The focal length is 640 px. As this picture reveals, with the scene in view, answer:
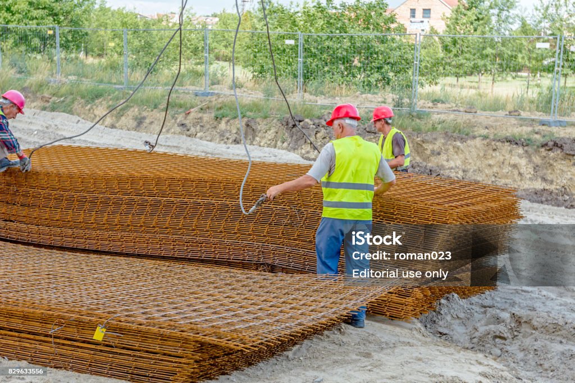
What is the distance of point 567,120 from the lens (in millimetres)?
15078

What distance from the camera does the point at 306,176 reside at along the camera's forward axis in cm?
571

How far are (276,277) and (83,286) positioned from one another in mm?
1824

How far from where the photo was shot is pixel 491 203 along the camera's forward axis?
23.1 ft

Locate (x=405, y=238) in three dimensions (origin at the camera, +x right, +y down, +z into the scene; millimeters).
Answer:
(1190, 474, 6504)

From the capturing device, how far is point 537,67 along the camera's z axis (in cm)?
1725

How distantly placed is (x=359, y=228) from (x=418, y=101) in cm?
1191

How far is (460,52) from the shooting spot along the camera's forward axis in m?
17.4

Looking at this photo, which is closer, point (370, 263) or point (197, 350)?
point (197, 350)

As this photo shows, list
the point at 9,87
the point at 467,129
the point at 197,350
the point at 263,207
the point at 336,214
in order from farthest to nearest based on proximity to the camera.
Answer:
the point at 9,87
the point at 467,129
the point at 263,207
the point at 336,214
the point at 197,350

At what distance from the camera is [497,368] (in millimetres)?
5504

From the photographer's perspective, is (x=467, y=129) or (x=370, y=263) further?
(x=467, y=129)

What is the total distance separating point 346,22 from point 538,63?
281 inches

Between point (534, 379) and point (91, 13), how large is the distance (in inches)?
1254

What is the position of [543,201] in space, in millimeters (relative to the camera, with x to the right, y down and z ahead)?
(5031, 193, 12648)

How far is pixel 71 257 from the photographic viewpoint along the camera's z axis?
731cm

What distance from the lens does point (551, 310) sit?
689 cm

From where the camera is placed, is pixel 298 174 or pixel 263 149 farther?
pixel 263 149

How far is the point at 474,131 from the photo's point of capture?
1541 centimetres

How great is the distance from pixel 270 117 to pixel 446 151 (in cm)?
492

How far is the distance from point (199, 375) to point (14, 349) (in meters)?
1.53

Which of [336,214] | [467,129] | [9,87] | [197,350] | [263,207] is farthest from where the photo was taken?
[9,87]

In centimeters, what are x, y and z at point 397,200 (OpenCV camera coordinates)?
(113, 9, 656)
